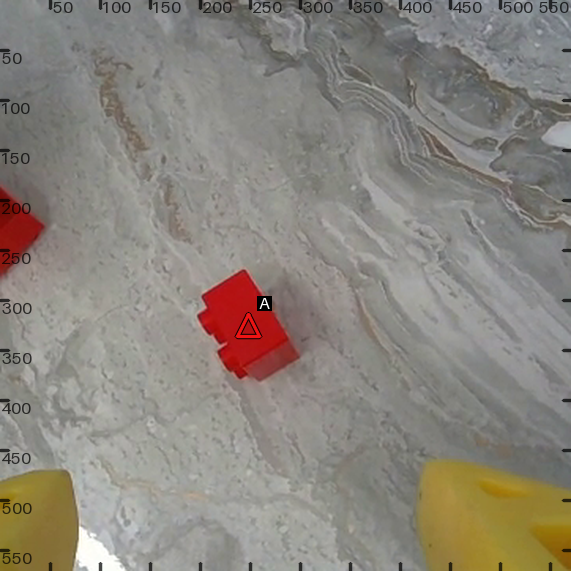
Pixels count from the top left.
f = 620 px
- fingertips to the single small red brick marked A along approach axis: 12 centimeters.
